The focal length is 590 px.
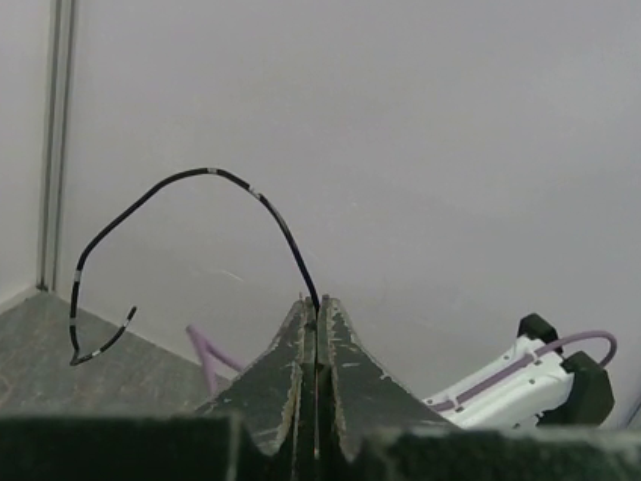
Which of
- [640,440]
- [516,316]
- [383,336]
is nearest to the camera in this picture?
[640,440]

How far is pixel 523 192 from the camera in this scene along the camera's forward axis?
2.528 ft

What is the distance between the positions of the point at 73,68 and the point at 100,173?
0.569 feet

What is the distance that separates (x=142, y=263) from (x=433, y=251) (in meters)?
0.51

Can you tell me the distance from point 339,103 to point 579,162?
1.058 feet

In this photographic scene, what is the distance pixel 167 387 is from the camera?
0.96 meters

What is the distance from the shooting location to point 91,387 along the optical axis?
0.92 meters

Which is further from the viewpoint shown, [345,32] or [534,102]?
[345,32]

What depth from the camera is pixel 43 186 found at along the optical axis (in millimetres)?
1034

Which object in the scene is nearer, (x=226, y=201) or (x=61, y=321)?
(x=226, y=201)

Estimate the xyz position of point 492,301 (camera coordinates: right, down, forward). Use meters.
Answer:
(0.243, 0.087, 0.839)

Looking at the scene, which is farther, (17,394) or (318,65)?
(17,394)

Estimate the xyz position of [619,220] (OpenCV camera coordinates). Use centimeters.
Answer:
(37.6, -2.6, 74.1)

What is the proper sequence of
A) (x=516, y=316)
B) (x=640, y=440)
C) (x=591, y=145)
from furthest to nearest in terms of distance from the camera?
(x=516, y=316)
(x=591, y=145)
(x=640, y=440)

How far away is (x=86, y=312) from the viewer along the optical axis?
3.522 ft

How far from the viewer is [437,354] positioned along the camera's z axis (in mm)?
898

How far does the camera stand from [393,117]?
79.8cm

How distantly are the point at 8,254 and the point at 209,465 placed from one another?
1111mm

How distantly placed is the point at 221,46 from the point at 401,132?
0.29m

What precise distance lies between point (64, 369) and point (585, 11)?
891 millimetres

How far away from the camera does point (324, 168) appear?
0.86 m

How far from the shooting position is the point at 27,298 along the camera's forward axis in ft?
3.49

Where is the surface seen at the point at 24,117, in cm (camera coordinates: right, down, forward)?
(-46.8, -19.5, 93.4)
